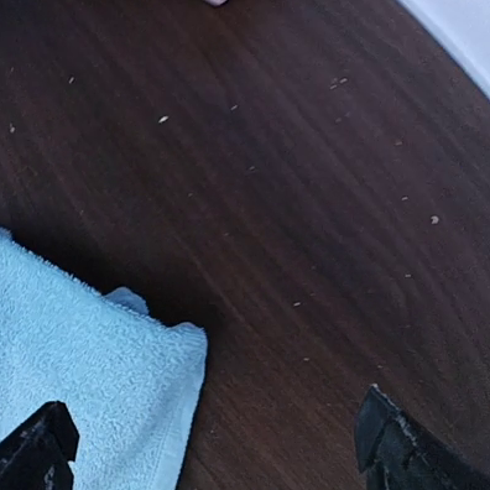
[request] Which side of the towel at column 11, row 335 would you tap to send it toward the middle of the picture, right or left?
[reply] Left.
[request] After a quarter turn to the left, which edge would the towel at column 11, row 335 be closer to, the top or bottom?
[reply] Bottom.
